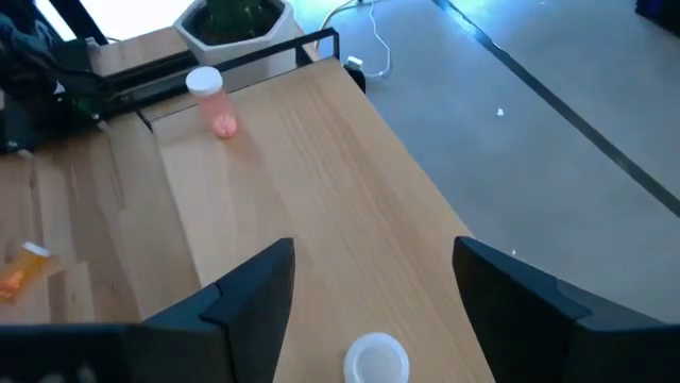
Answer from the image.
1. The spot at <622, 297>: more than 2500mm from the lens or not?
Nope.
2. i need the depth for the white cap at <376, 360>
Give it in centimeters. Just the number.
16.8
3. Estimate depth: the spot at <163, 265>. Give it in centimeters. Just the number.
40.3
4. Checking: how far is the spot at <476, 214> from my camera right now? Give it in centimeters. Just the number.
140.6
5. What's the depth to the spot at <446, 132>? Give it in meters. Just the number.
1.617
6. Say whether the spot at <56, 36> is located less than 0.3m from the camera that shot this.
Nope.
